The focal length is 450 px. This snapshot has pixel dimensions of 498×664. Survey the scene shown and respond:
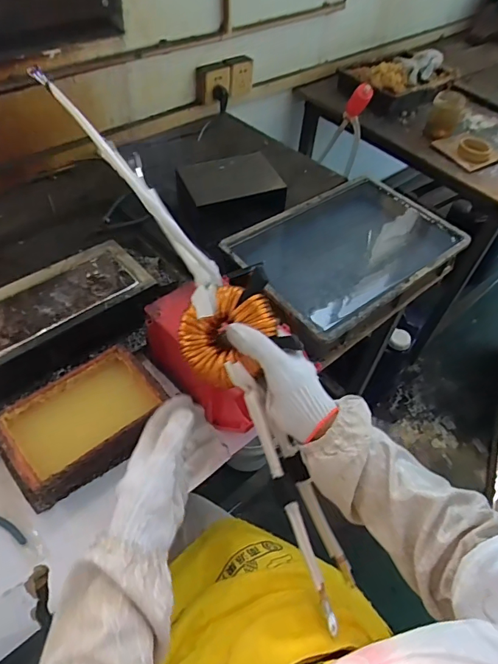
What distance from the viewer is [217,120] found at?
4.360 ft

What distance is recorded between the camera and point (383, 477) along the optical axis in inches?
16.61

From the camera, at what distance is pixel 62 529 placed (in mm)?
562

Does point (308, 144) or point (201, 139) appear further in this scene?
point (308, 144)

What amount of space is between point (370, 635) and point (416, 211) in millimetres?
825

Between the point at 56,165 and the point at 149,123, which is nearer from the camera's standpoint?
the point at 56,165

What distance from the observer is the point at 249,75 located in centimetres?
134.2

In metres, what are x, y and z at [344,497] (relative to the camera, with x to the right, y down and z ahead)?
(0.094, 0.162, 0.437)

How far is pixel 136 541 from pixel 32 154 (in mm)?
1008

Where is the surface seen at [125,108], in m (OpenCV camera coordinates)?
(-0.318, -0.573, 1.156)

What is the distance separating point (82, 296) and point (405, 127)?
4.229 feet

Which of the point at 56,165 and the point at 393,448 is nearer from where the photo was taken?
the point at 393,448

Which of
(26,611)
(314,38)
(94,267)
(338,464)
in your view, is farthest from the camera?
(314,38)

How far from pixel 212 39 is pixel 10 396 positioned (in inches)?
42.03

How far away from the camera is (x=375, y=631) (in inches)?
19.55

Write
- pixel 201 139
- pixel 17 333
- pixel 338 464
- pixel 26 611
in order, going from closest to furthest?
pixel 338 464 < pixel 26 611 < pixel 17 333 < pixel 201 139

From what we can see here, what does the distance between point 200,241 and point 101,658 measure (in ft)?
2.532

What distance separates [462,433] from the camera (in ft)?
5.250

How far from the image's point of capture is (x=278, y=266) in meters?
0.889

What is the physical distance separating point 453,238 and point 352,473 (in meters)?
0.709

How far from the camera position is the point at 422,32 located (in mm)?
1997

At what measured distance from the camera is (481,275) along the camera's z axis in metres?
2.019

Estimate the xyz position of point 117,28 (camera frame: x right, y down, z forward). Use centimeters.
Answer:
(-30.3, -70.0, 104.2)
